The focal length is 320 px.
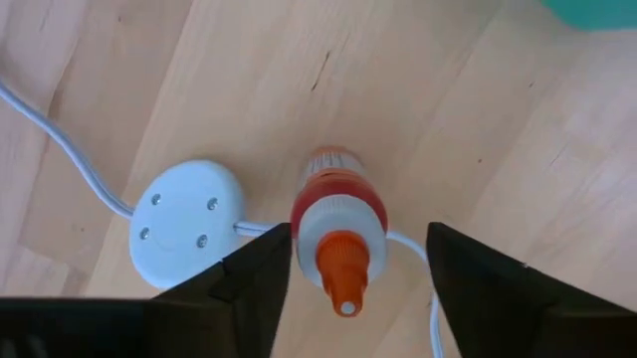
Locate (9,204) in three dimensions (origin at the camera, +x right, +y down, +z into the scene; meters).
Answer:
(-0.183, 0.013, 0.188)

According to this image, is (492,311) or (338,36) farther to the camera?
(338,36)

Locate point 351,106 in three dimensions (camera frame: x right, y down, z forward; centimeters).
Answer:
(1.7, -4.2, 17.9)

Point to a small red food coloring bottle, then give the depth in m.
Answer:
(336, 215), 0.097 m

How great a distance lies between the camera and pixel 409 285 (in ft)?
0.682

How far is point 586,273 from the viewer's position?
210mm

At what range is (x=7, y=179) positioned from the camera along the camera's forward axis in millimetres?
184

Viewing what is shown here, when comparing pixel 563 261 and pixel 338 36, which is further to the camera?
pixel 563 261

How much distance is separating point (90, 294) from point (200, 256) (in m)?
0.107

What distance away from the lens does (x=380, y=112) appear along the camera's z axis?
0.591 feet

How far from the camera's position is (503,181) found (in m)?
0.192

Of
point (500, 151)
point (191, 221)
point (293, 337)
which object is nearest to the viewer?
point (191, 221)

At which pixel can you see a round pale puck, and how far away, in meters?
[186,224], 0.163 meters

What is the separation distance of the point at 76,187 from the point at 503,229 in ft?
0.849

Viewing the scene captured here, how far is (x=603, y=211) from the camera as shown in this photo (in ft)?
0.653

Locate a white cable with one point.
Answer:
[60,139]

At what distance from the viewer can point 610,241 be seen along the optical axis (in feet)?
0.671

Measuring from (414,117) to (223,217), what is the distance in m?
0.117

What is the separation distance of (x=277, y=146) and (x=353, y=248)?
10.6 centimetres

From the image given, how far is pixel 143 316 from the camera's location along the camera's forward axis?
0.035 m
